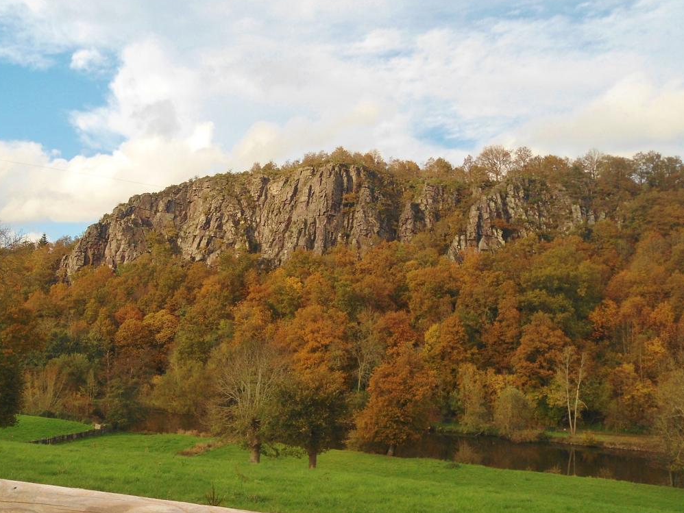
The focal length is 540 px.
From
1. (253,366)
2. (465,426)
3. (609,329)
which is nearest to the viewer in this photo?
(253,366)

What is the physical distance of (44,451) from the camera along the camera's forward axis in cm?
1401

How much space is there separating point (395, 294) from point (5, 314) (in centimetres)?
4758

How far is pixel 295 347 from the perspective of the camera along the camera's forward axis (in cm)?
5292

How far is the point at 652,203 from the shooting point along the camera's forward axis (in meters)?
77.9

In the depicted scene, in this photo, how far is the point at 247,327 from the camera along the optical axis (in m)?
59.9

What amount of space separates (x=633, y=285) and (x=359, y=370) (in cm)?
3007

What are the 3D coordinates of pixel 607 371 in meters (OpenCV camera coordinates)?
(23.85, 10.42, 50.21)

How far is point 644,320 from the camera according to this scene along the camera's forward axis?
53724 millimetres

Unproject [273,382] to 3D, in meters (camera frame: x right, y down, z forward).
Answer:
(-3.78, 6.91, 29.34)

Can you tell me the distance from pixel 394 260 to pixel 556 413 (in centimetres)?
3075

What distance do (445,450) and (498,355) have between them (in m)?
17.8

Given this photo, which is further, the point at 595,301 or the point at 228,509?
the point at 595,301

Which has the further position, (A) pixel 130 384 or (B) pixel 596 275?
(B) pixel 596 275

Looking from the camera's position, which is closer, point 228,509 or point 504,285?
point 228,509

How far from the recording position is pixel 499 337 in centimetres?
5424

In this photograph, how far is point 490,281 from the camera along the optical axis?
5838cm

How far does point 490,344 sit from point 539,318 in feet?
17.3

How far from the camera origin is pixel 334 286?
6583 centimetres

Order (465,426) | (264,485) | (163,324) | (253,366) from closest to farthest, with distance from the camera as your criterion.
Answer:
(264,485) < (253,366) < (465,426) < (163,324)

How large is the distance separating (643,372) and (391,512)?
48.1m

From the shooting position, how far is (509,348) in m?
54.0

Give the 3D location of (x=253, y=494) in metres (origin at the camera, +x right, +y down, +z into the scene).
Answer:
(-1.70, 4.56, 10.21)
